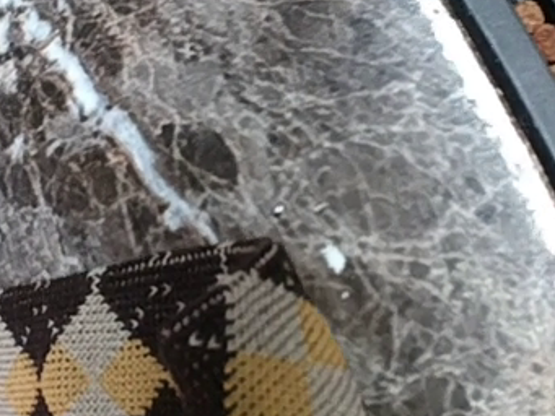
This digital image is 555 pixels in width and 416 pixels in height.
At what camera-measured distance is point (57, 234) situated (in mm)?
116

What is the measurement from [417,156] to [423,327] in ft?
0.101

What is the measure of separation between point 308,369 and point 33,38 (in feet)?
0.341

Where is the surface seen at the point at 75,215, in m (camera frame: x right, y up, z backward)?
(-0.043, -0.001, -0.115)

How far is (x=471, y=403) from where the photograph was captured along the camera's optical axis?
0.299 ft

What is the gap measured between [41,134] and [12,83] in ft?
0.059

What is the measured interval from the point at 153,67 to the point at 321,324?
0.067 metres

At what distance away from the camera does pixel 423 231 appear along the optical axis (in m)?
0.097

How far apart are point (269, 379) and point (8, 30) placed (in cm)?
11.1

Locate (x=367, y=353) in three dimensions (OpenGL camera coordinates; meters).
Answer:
(0.016, -0.026, -0.097)

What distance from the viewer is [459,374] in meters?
0.092

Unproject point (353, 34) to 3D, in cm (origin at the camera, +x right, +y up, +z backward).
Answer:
(1.4, 3.4, -10.5)

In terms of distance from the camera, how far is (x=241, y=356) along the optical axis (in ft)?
0.238

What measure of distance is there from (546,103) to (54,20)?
0.111 m

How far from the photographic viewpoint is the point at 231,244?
4.10 inches

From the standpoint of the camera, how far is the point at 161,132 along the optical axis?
4.42 inches

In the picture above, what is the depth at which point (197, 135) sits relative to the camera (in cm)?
11.0

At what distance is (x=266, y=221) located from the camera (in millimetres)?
104
